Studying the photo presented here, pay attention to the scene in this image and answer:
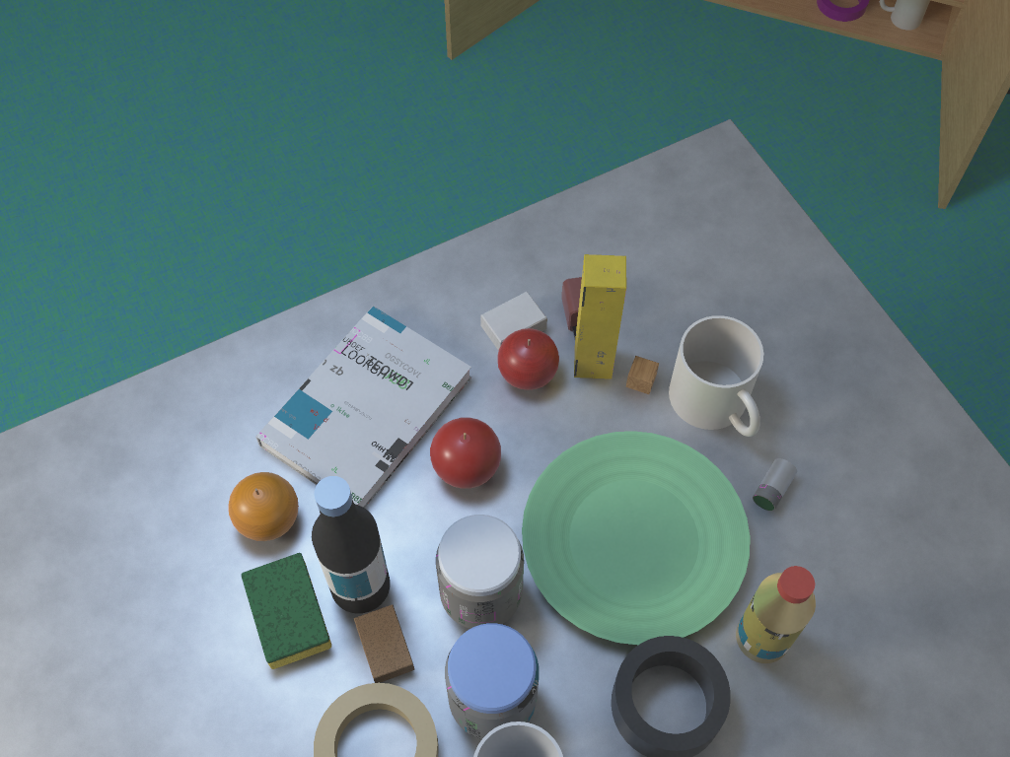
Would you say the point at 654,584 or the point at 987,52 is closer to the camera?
the point at 654,584

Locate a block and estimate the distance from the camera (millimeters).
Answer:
[642,375], 1302 millimeters

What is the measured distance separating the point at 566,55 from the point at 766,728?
5.808 ft

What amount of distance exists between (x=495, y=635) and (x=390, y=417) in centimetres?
29.7

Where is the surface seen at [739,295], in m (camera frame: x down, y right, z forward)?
(-0.095, 0.267, 1.384)

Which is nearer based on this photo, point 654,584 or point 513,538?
point 513,538

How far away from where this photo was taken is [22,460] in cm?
128.1

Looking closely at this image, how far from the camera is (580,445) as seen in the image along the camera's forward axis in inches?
49.97

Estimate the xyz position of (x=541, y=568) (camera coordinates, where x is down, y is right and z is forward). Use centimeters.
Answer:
(18.9, 3.7, 120.7)

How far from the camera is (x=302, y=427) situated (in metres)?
1.274

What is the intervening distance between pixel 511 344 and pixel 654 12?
1.598 metres

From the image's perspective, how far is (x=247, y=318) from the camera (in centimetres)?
226.9

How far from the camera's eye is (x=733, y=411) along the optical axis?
1.273 meters

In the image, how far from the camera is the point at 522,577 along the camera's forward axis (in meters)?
1.145

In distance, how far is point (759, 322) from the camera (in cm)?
136.6

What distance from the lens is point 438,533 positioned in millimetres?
1243

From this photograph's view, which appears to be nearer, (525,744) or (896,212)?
(525,744)

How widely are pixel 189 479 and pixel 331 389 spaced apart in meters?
0.175
